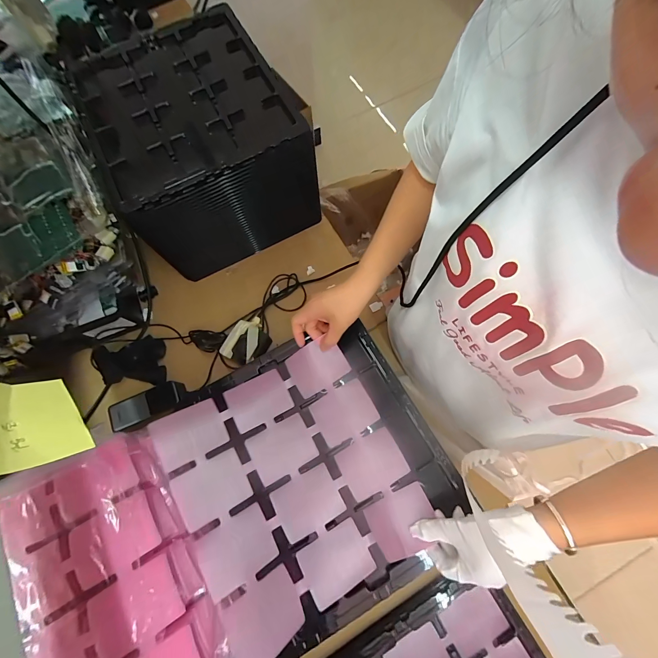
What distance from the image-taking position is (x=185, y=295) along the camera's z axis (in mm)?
685

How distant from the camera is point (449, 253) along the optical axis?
29.1 centimetres

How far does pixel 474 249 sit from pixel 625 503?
12.95 inches

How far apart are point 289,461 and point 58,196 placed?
59.6cm

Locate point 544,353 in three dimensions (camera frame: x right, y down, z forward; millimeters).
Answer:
(168, 19, 245)

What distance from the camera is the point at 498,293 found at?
0.847 feet

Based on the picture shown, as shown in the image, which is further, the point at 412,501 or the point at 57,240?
the point at 57,240

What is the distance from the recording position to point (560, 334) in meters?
0.23

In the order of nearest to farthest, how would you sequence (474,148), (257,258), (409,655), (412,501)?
(474,148) → (412,501) → (409,655) → (257,258)

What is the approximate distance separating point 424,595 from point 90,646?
1.500 feet

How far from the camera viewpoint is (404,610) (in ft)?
1.65

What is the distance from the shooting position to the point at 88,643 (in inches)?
13.63

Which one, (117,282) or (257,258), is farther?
(257,258)

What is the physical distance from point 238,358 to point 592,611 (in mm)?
1518

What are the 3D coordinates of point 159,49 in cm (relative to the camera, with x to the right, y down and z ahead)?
(-32.6, -53.7, 59.6)

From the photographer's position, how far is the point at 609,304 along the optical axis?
0.21m

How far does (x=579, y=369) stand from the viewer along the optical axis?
0.23m

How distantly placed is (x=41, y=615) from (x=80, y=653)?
6.5 centimetres

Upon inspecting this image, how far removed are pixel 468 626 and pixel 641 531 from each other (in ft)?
1.06

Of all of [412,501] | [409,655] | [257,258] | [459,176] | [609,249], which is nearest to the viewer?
[609,249]

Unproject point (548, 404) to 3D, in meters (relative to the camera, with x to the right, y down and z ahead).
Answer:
(0.186, 0.064, 0.266)

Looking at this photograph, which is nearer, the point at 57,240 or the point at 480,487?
the point at 57,240

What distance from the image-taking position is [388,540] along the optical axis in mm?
421
